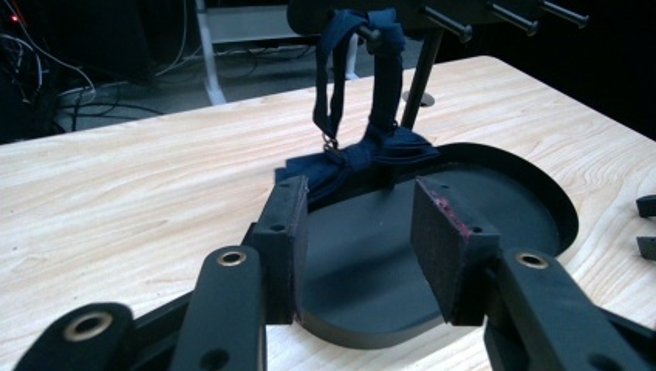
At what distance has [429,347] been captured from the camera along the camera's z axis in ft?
0.80

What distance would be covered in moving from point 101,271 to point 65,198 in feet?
0.33

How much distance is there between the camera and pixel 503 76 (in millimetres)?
585

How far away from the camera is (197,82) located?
1708 mm

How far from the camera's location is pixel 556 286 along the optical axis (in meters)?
0.06

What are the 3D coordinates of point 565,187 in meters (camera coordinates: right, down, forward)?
(0.273, 0.002, 0.383)

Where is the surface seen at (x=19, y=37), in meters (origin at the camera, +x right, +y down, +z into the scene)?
(-1.245, -0.597, 1.347)

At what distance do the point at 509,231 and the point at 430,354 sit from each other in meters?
0.16

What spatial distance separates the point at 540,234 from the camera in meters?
0.33

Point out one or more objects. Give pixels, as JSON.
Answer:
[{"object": "navy bow tie", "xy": [364, 158]}]

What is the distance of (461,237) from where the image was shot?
0.07 metres

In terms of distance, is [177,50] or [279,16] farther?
[177,50]

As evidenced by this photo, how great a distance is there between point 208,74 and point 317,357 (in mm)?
1553

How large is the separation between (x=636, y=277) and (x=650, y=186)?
6.42 inches

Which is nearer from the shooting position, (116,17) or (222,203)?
(222,203)

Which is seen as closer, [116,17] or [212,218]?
[212,218]

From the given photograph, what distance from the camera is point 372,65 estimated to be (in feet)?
6.69

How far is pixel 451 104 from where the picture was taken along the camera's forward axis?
499 millimetres
